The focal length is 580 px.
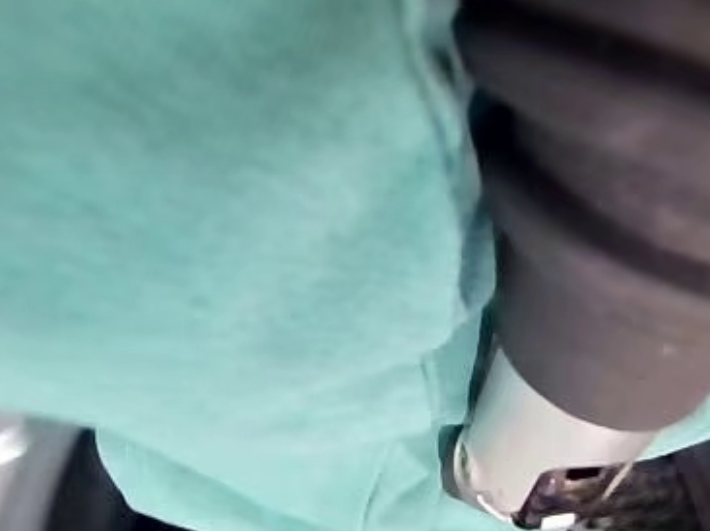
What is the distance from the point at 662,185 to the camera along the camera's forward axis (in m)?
0.053

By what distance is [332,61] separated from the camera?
0.206 ft

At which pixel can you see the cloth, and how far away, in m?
(84, 169), 0.067 m

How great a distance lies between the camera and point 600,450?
76mm

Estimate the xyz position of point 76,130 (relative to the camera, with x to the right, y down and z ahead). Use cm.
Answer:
(-2.9, -1.4, 6.6)

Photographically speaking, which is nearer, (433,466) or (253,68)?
(253,68)

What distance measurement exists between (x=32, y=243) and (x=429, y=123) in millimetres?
45

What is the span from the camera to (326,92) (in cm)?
6.4

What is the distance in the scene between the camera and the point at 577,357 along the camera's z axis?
2.64 inches

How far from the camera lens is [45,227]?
6.9cm

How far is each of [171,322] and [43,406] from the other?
0.87 inches

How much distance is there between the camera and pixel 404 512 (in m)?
0.101

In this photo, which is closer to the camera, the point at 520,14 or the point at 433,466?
the point at 520,14

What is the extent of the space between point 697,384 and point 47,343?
7.8cm

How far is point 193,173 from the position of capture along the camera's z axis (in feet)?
0.222

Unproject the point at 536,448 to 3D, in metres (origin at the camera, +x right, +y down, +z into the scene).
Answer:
(0.026, 0.026, 0.080)

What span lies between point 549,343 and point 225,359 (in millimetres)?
40
